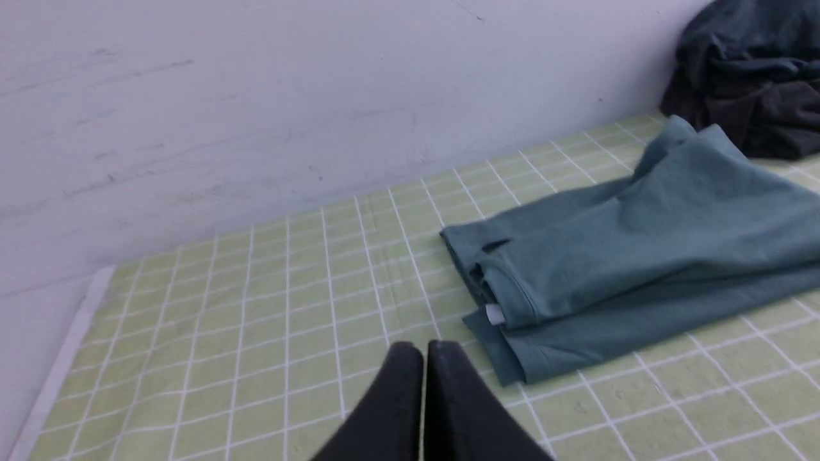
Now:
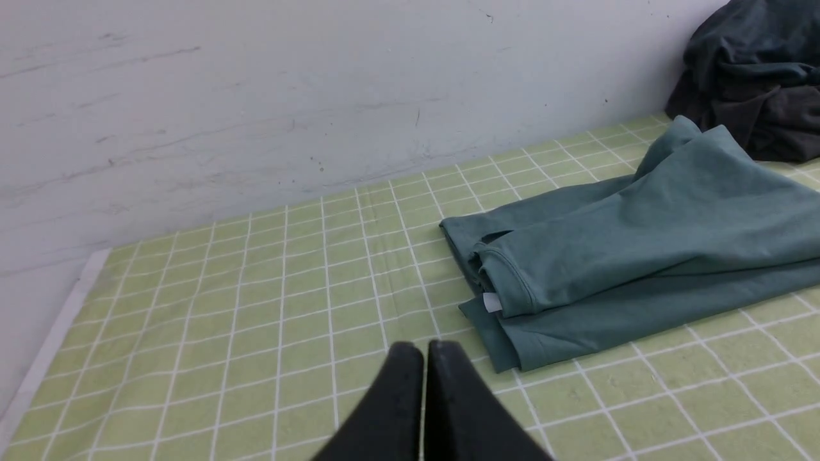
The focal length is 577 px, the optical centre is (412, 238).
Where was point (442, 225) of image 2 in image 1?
[442, 234]
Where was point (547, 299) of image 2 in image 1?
[549, 310]
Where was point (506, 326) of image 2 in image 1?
[510, 339]
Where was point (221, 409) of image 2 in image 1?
[232, 429]
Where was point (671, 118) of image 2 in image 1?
[666, 116]
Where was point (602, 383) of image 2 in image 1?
[607, 395]
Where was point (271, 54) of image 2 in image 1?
[267, 67]
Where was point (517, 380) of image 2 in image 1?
[523, 394]
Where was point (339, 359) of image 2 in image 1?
[345, 375]
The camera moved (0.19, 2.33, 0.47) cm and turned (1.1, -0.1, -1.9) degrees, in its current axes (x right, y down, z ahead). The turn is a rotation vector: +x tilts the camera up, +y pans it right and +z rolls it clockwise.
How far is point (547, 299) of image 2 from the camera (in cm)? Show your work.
Same point in image 1: (549, 310)
Lens distortion: small
Without the rotation = (549, 310) rotated by (-1.1, 0.1, 1.9) degrees = (548, 326)
Parallax in y = 326 - 299 = 27 px
Pixels from centre = 326 - 238 = 88 px
Depth = (focal length · move down - pixels from centre · move ahead) / parallax = (577 · 2.33 - 88 · 0.47) / 27 = (1344.41 - 41.36) / 27 = 1303.05 / 27 = 48.3 cm
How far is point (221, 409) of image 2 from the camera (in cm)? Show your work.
Same point in image 1: (232, 429)
Lens distortion: small
Without the rotation = (232, 429) rotated by (-1.1, 0.1, 1.9) degrees = (225, 435)
Parallax in y = 435 - 409 = 26 px
Pixels from centre = 435 - 238 = 197 px
Depth = (focal length · move down - pixels from centre · move ahead) / parallax = (577 · 2.33 - 197 · 0.47) / 26 = (1344.41 - 92.59) / 26 = 1251.82 / 26 = 48.1 cm
